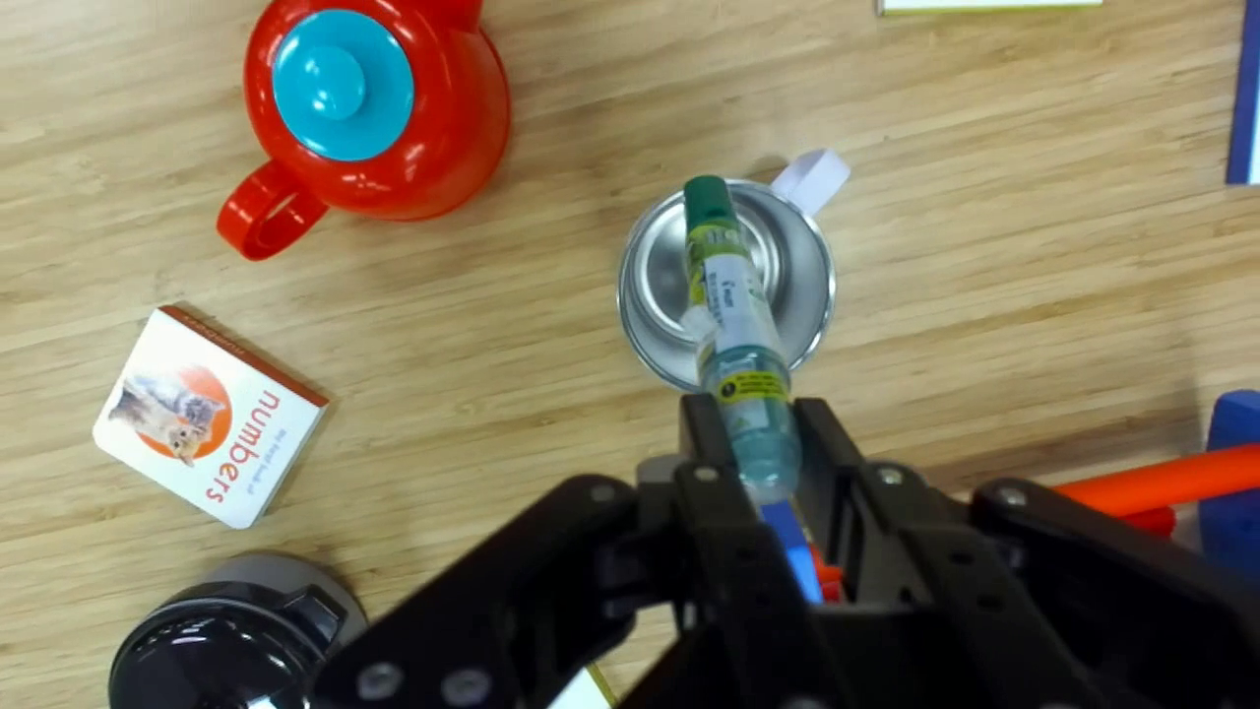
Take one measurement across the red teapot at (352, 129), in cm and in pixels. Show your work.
True size ≈ 10.8 cm
Edge pixels: (254, 129), (508, 129)
Apparent size = 508 - 254 = 254 px
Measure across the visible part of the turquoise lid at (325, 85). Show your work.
True size ≈ 5.5 cm
Edge pixels: (273, 85), (413, 85)
Apparent size = 413 - 273 = 140 px
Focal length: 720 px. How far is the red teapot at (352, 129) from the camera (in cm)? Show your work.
Distance from the camera = focal length × true size / apparent size = 720 × 10.8 / 254 = 30.6 cm
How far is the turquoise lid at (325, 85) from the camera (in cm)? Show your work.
Distance from the camera = focal length × true size / apparent size = 720 × 5.5 / 140 = 28.3 cm
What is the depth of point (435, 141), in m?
0.30
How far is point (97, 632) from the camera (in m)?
0.44
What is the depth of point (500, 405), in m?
0.40
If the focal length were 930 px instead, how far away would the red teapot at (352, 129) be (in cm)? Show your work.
Distance from the camera = focal length × true size / apparent size = 930 × 10.8 / 254 = 39.5 cm
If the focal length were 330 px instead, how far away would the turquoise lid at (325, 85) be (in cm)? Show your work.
Distance from the camera = focal length × true size / apparent size = 330 × 5.5 / 140 = 13.0 cm
